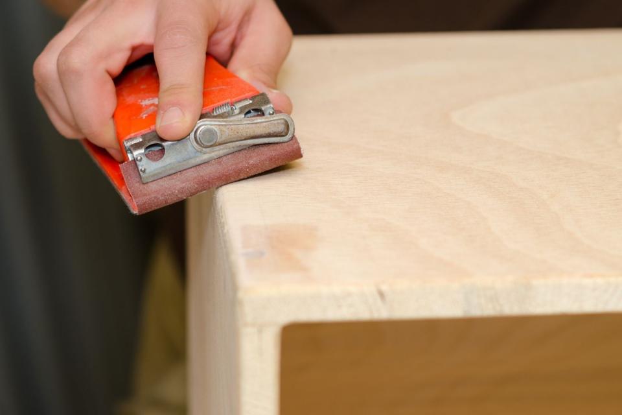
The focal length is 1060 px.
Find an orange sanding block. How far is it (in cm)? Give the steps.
Position in the image: (201, 153)
Edges: (92, 157), (292, 122)
Size in the image = √((292 − 92)² + (157 − 122)²) = 203 px
Physical size ≈ 9.2 cm
Depth = focal length × physical size ÷ size in the image = 1060 × 9.2 ÷ 203 = 48.0 cm
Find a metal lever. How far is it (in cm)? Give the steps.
Position in the image: (210, 138)
Edges: (130, 159), (287, 115)
Size in the image = √((287 − 130)² + (159 − 115)²) = 163 px
Physical size ≈ 7.4 cm
Depth = focal length × physical size ÷ size in the image = 1060 × 7.4 ÷ 163 = 48.1 cm
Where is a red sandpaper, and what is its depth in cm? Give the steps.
Position in the image: (206, 174)
Edges: (124, 198), (299, 148)
Size in the image = √((299 − 124)² + (198 − 148)²) = 182 px
Physical size ≈ 8.2 cm
Depth = focal length × physical size ÷ size in the image = 1060 × 8.2 ÷ 182 = 47.8 cm
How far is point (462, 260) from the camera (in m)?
0.412
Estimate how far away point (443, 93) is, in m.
0.595
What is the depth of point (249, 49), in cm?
58.1
